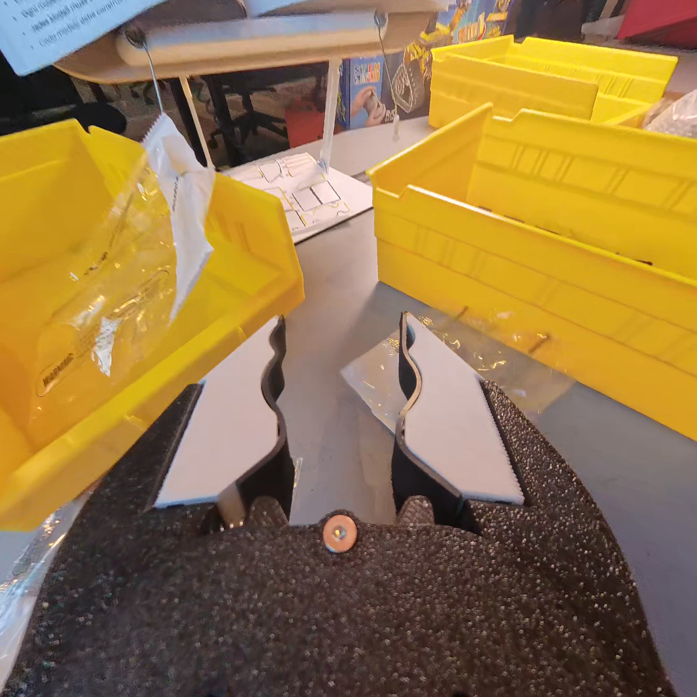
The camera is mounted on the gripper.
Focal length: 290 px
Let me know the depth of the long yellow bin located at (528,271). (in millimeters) 184 millimeters
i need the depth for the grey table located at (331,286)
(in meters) 0.289 meters
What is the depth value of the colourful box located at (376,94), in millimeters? 523 millimeters
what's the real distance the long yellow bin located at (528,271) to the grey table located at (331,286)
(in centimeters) 16.7 centimeters
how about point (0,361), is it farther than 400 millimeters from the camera no
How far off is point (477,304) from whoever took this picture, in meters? 0.229 meters
